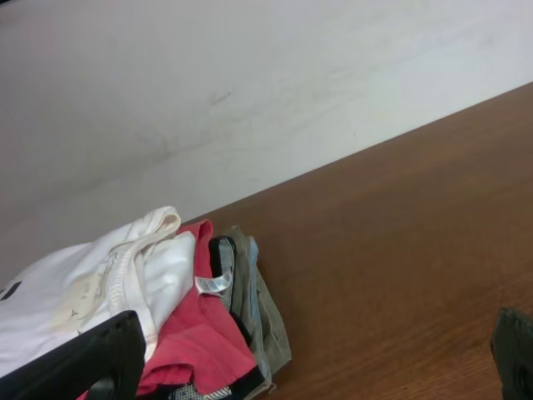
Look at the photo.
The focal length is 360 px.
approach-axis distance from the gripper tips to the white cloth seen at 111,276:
15.5 centimetres
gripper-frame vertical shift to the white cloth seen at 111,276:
down by 10.4 centimetres
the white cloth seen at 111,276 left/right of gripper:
left
